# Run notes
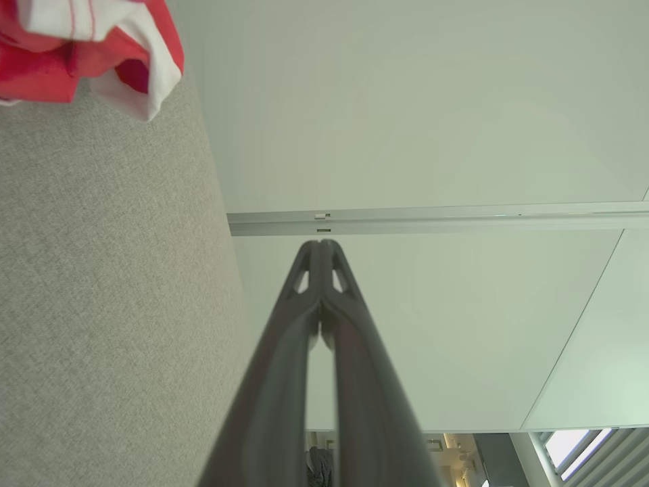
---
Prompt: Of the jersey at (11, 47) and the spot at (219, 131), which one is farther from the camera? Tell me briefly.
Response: Looks like the spot at (219, 131).

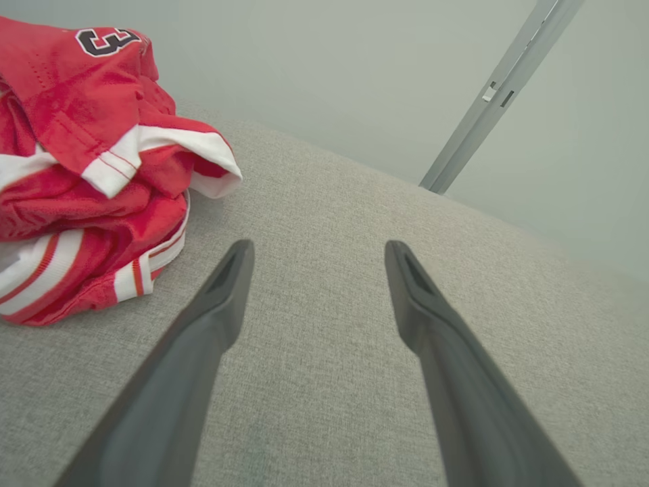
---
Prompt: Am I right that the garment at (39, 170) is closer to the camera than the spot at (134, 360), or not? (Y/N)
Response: Y.

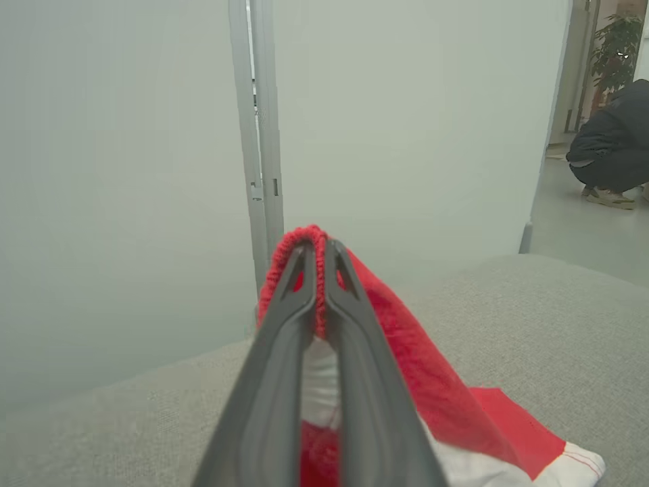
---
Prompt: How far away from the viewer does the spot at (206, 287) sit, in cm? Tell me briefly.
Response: The depth is 65.5 centimetres.

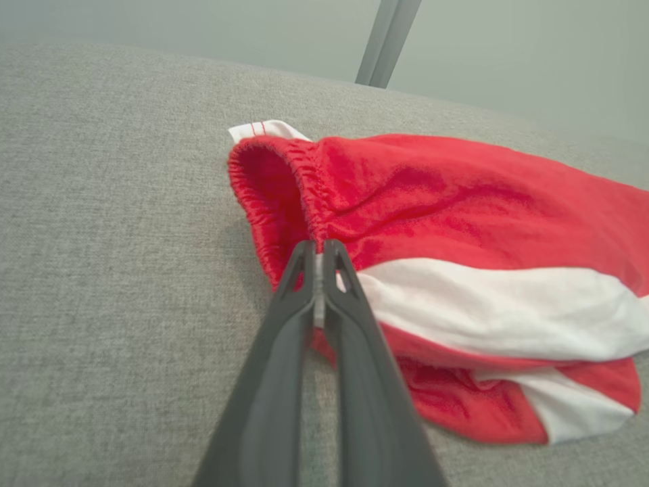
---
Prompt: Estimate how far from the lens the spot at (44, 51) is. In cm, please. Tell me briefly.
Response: Approximately 22.0 centimetres.

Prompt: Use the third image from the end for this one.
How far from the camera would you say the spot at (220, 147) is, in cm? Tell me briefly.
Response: The spot at (220, 147) sits about 20.1 centimetres away.

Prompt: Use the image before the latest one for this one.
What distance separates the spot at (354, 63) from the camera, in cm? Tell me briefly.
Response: Roughly 67.6 centimetres.

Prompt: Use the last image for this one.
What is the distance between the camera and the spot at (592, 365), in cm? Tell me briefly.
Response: 12.4 centimetres, roughly.

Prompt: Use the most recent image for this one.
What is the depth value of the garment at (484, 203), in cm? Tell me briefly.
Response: Around 12.5 centimetres.

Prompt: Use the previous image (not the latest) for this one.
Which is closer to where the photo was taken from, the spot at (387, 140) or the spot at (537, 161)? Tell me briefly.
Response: Going with the spot at (387, 140).

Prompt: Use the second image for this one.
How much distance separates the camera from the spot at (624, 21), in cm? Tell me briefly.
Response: The camera is 58.2 centimetres from the spot at (624, 21).

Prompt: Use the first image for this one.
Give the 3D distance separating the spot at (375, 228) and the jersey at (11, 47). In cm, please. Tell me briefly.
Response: Straight line: 76.2 centimetres.

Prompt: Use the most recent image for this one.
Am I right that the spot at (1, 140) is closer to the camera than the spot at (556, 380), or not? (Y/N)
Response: N.

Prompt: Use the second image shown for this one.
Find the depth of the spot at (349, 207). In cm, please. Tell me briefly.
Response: Approximately 33.9 centimetres.

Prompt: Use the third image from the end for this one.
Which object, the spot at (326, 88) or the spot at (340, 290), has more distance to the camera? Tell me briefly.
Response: The spot at (326, 88), it's more distant.

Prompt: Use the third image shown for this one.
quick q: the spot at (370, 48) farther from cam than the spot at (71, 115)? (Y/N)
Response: Y.

